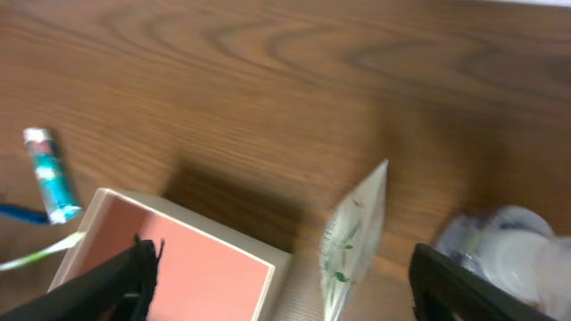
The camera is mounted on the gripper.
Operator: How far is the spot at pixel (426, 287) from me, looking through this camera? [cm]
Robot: 8.5 cm
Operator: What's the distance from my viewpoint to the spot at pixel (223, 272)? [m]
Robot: 0.336 m
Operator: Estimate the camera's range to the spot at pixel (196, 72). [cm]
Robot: 41.0 cm
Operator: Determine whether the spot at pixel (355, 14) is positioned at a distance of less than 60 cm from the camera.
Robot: yes
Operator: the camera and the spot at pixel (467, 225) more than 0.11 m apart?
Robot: yes
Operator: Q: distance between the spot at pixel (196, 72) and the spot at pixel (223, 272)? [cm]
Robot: 27.1 cm
